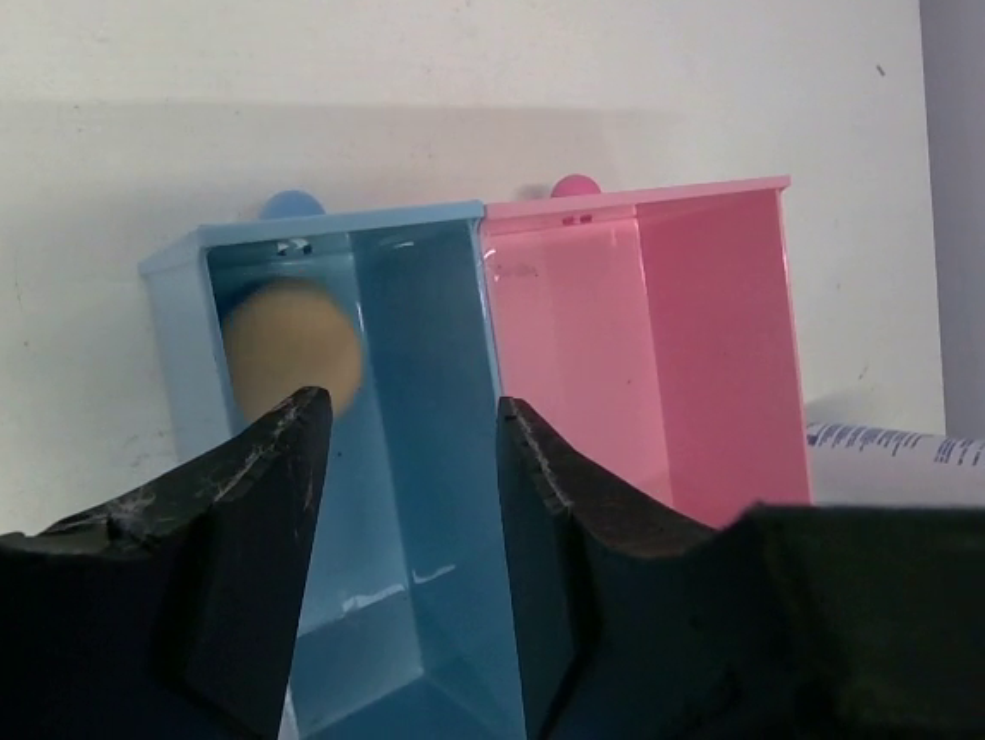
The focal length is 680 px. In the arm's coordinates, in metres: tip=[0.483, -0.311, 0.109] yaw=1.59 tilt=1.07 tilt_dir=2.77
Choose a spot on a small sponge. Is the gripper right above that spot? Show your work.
Small sponge: at (289, 337)
Spot straight below the gripper: (267, 398)
Offset right in the image ≈ -0.007 m, ignoring height (the point only appears right of the landing spot because of the viewpoint)
Offset up in the image ≈ 0.018 m
Image right, in the arm's axes = (cos(yaw), sin(yaw)) = (cos(1.59), sin(1.59)) = (-0.019, 1.000)
Image up, in the arm's axes = (-sin(yaw), cos(yaw)) = (-1.000, -0.019)
Move = offset right × image right + offset up × image up = -0.007 × (-0.019, 1.000) + 0.018 × (-1.000, -0.019) = (-0.018, -0.007) m
New position = tip + move = (0.483, -0.311) + (-0.018, -0.007) = (0.465, -0.318) m
Distance to move = √((-0.018)² + (-0.007)²) = 0.019 m
Lined up (within 0.02 m)? 0.019 < 0.02, so yes
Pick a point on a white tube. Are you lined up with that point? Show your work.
White tube: at (860, 464)
Spot straight below the gripper: (267, 398)
Offset right in the image ≈ 0.282 m
Offset up in the image ≈ -0.033 m
Image right, in the arm's axes = (cos(yaw), sin(yaw)) = (cos(1.59), sin(1.59)) = (-0.019, 1.000)
Image up, in the arm's axes = (-sin(yaw), cos(yaw)) = (-1.000, -0.019)
Move = offset right × image right + offset up × image up = 0.282 × (-0.019, 1.000) + (-0.033) × (-1.000, -0.019) = (0.028, 0.283) m
New position = tip + move = (0.483, -0.311) + (0.028, 0.283) = (0.511, -0.028) m
Distance to move = √(0.028² + 0.283²) = 0.284 m
Lined up (within 0.02 m)? 0.284 ≥ 0.02, so no
